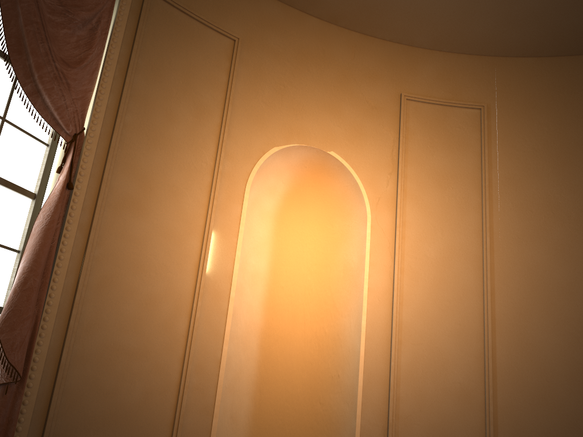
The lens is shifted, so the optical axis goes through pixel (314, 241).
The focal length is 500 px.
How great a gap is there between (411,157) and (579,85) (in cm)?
152

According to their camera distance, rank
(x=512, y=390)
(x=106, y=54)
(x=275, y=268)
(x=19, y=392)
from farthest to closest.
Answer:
1. (x=275, y=268)
2. (x=512, y=390)
3. (x=106, y=54)
4. (x=19, y=392)

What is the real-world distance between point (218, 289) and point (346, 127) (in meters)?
1.61

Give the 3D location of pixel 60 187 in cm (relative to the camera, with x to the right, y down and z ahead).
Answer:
(-128, -27, 255)

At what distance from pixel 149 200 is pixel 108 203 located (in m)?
0.24

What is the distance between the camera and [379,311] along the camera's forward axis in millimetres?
3508

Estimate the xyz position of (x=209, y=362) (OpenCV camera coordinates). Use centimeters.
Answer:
(-62, 71, 298)

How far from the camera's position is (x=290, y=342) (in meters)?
3.71

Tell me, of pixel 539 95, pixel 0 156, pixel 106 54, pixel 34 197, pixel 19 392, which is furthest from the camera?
pixel 539 95

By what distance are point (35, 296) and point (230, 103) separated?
5.73ft

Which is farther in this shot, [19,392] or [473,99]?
[473,99]

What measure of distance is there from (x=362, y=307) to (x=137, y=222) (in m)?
1.58

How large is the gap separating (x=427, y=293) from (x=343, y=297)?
0.60m

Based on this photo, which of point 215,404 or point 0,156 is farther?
point 215,404

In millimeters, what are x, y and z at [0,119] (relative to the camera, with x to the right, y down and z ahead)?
(-1590, -621, 2557)

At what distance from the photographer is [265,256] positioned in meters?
3.79

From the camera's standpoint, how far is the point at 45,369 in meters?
2.42

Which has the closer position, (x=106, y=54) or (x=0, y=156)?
(x=0, y=156)

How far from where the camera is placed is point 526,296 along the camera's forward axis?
3.62 m

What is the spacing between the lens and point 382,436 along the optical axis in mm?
3275

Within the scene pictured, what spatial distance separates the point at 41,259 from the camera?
2.40 metres

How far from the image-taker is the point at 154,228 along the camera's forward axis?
2.94 meters

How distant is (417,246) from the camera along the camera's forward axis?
3702 mm
